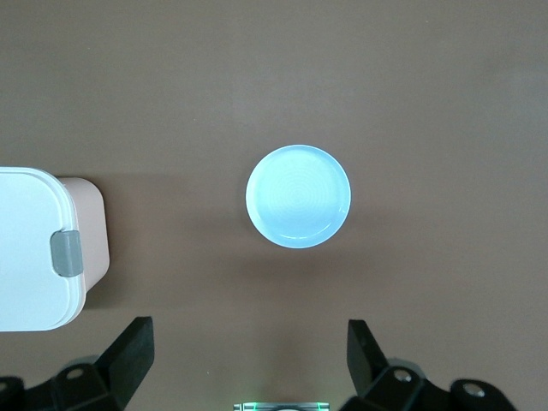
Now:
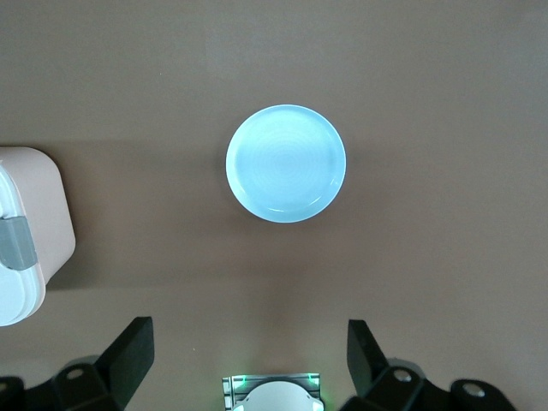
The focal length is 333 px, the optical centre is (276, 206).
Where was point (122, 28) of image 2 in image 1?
[166, 84]
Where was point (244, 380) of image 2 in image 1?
[254, 408]
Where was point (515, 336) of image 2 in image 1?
[523, 370]
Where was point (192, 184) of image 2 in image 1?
[215, 213]
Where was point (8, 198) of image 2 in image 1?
[67, 214]
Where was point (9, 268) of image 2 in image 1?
[60, 275]
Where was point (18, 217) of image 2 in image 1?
[73, 230]
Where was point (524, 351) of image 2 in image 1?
[535, 387]
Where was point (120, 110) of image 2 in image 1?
[158, 149]
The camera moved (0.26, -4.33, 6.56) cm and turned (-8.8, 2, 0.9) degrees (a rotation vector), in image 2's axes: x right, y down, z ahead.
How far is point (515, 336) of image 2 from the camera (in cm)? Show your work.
In image 1: (523, 370)
Lens distortion: small
With the camera's turn undone = (523, 370) rotated by (8.8, -2, -0.9) degrees = (494, 304)
Disparity in y = 304 - 336 = -32 px
Pixels from centre = 304 - 206 = 98 px
Depth = (focal length · move down - pixels from centre · move ahead) / disparity = (333 · (-4.33) - 98 · 6.56) / (-32) = (-1441.89 - 642.88) / (-32) = -2084.77 / (-32) = 65.1 cm
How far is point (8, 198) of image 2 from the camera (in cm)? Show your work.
In image 1: (67, 214)
Lens distortion: small
With the camera's turn undone = (67, 214) rotated by (8.8, -2, -0.9) degrees = (49, 166)
Disparity in x = 49 - 8 = 41 px
Pixels from centre = 49 - 276 = -227 px
Depth = (focal length · move right - pixels from centre · move ahead) / disparity = (333 · 0.26 - (-227) · 6.56) / 41 = (86.58 - (-1489.12)) / 41 = 1575.7 / 41 = 38.4 cm
